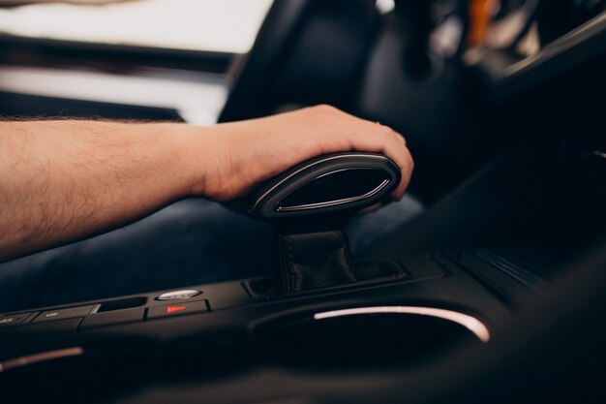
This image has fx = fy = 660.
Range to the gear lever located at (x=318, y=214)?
0.391 metres
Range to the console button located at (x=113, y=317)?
0.356 metres
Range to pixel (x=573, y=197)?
0.409 metres
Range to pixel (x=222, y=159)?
0.413 metres
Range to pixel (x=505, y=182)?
0.456 metres
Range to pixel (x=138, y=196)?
0.390 metres
